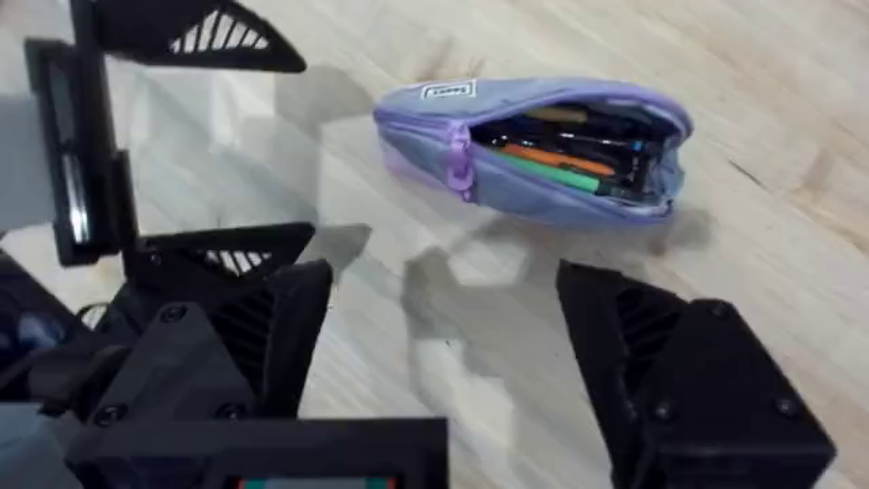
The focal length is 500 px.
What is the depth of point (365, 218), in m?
0.42
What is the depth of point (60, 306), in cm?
47.2
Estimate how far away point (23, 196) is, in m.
0.22
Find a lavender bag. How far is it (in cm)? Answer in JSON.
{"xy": [543, 101], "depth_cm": 29.4}
